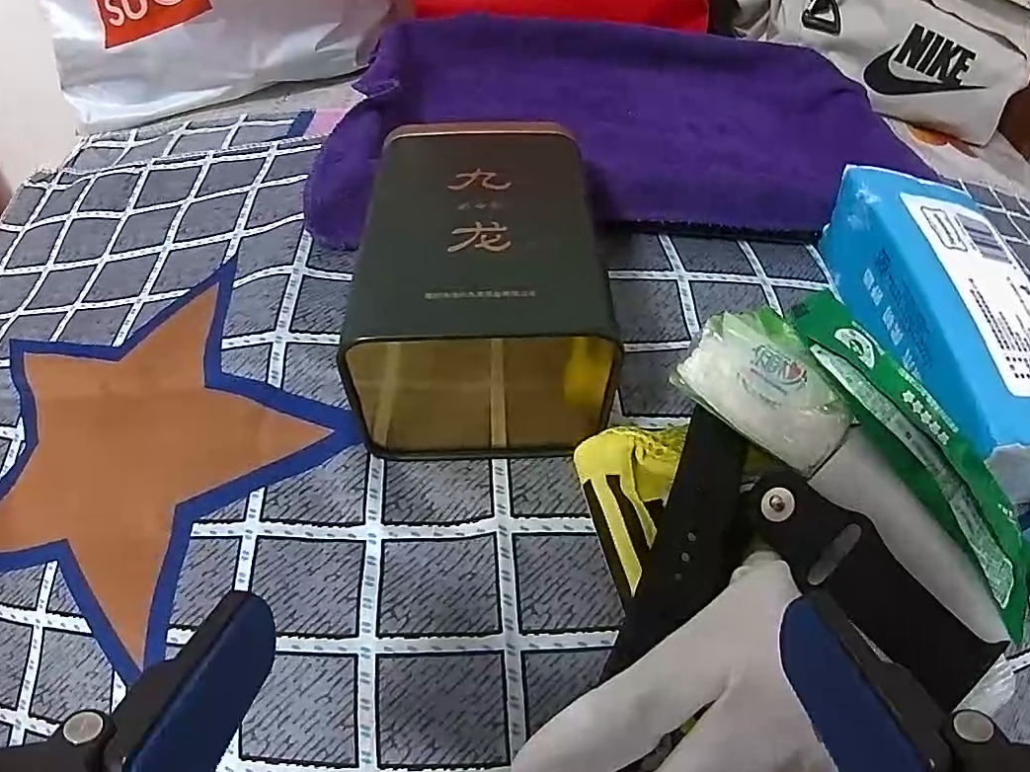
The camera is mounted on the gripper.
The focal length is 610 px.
To make the blue tissue pack at column 964, row 322 bump the white glove at column 697, row 736 by a sideways shove, should the shove go leftward or rightward, as the camera sees it?
leftward
Is the blue tissue pack at column 964, row 322 most distant from the right or left edge of the photo?
left
In the camera view, does sliding the yellow-black strap at column 623, row 500 away from the Nike pouch at column 895, row 6 mean moving it right or left?
left
In top-left-origin pixel coordinates, is the y of the small wrapped tissue pack at column 756, row 381 minus the y of the Nike pouch at column 895, row 6 positive or negative?
positive
